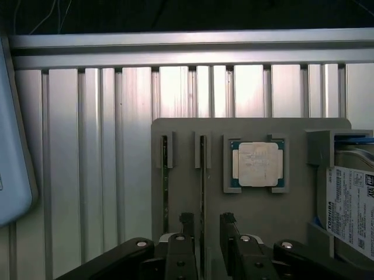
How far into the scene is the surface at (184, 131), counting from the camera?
23.7 cm, roughly.
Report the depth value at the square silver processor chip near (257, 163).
Roughly 22.1 cm from the viewpoint.
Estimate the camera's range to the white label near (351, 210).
Estimated at 17.9 cm.
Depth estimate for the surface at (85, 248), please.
Maybe 24.6 cm.
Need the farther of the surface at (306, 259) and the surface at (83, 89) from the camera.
The surface at (83, 89).
